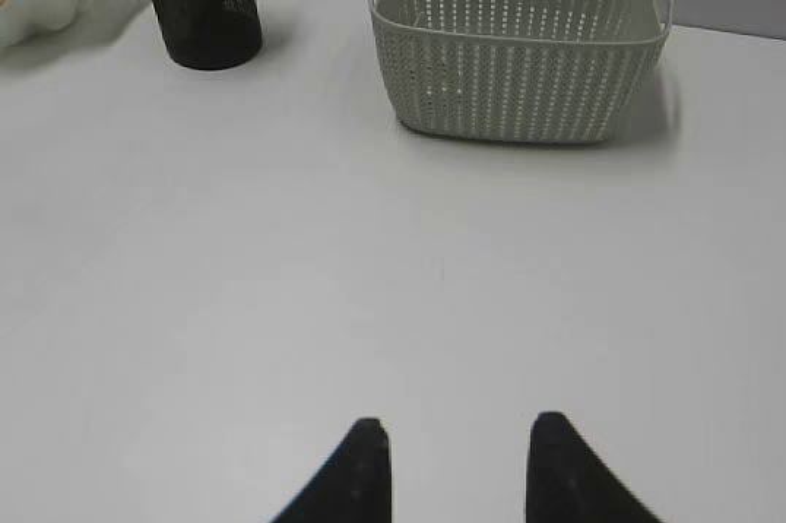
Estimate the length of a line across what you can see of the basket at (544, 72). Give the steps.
True size ~ 18.6 cm
Opposite edges: (382, 71), (650, 71)
Size in pixels = 650 - 382 = 268 px
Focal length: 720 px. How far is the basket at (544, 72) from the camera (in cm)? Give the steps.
Distance from the camera = focal length * true size / size in pixels = 720 * 18.6 / 268 = 50.0 cm
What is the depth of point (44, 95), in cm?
54.3
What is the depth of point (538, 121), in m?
0.519
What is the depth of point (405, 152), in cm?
52.8
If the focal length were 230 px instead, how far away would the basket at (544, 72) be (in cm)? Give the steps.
Distance from the camera = focal length * true size / size in pixels = 230 * 18.6 / 268 = 16.0 cm
